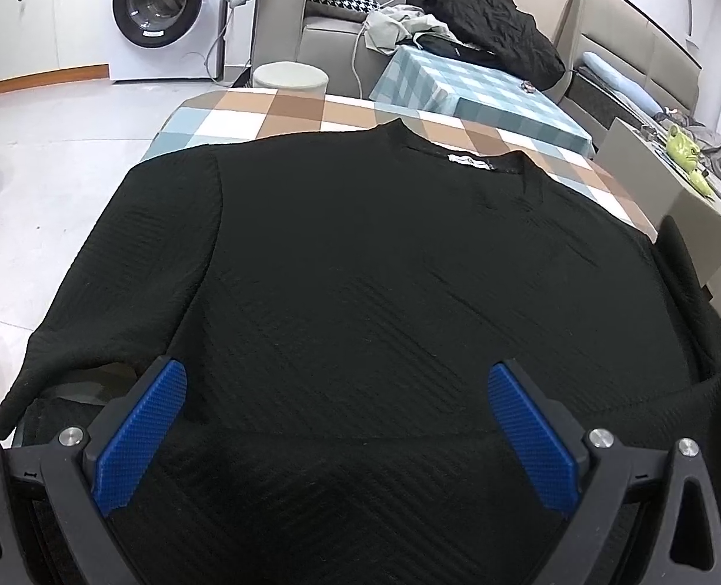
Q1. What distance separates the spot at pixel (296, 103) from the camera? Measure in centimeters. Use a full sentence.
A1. The range from the camera to the spot at pixel (296, 103) is 48 cm.

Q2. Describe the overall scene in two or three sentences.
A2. A black long-sleeved top is spread out on a table with a checked cover, with two blue-padded gripper fingers in the foreground. Behind it are a sofa with clothes piled nearby, a second checked surface, a round stool and a front-loading machine with a round door on a pale floor.

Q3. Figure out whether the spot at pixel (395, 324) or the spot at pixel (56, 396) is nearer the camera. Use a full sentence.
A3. Of the spot at pixel (56, 396) and the spot at pixel (395, 324), the shallower in depth is the spot at pixel (56, 396).

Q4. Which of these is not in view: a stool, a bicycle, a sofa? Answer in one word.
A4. Bicycle

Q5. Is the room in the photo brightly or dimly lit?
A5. The room is brightly lit.

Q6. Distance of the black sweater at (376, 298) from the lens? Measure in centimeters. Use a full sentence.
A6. The distance from the camera to the black sweater at (376, 298) is 27 cm.

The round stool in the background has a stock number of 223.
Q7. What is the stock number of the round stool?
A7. The round stool's stock number is 223.

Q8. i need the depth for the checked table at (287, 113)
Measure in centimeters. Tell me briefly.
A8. The checked table at (287, 113) sits 45 cm from the camera.

